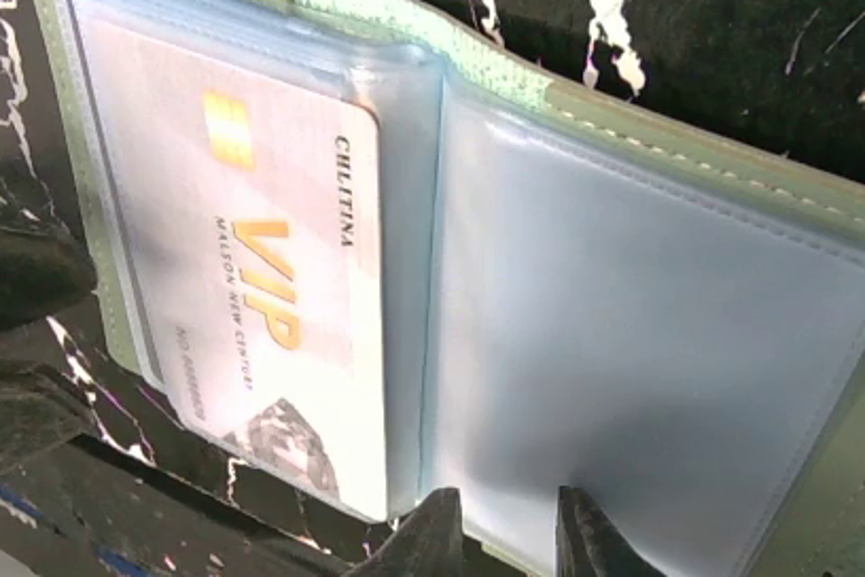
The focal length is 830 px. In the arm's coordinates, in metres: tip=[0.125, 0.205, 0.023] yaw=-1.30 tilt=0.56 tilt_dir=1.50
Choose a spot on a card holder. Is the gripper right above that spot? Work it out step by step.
Card holder: at (649, 312)
Spot straight below the gripper: (522, 494)
Offset right in the image ≈ 0.021 m
Offset up in the image ≈ 0.046 m
Image right, in the arm's axes = (cos(yaw), sin(yaw)) = (cos(-1.30), sin(-1.30)) = (0.267, -0.964)
Image up, in the arm's axes = (-sin(yaw), cos(yaw)) = (0.964, 0.267)
Move = offset right × image right + offset up × image up = 0.021 × (0.267, -0.964) + 0.046 × (0.964, 0.267) = (0.050, -0.008) m
Target = tip + move = (0.125, 0.205) + (0.050, -0.008) = (0.175, 0.197) m
Distance to move = √(0.050² + (-0.008)²) = 0.051 m
Lined up (within 0.02 m)? 0.051 ≥ 0.02, so no
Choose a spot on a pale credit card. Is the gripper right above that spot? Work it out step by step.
Pale credit card: at (244, 170)
Spot straight below the gripper: (522, 494)
Offset right in the image ≈ -0.045 m
Offset up in the image ≈ 0.055 m
Image right, in the arm's axes = (cos(yaw), sin(yaw)) = (cos(-1.30), sin(-1.30)) = (0.267, -0.964)
Image up, in the arm's axes = (-sin(yaw), cos(yaw)) = (0.964, 0.267)
Move = offset right × image right + offset up × image up = -0.045 × (0.267, -0.964) + 0.055 × (0.964, 0.267) = (0.041, 0.058) m
Target = tip + move = (0.125, 0.205) + (0.041, 0.058) = (0.166, 0.263) m
Distance to move = √(0.041² + 0.058²) = 0.071 m
Lined up (within 0.02 m)? 0.071 ≥ 0.02, so no
